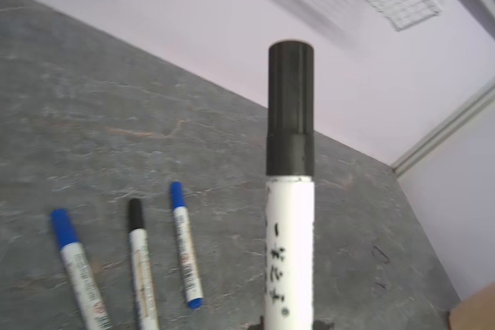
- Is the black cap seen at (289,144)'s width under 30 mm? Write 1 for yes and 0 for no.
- 1
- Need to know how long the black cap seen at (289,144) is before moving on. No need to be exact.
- 32 mm end to end.
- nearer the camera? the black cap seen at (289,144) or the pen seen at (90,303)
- That would be the black cap.
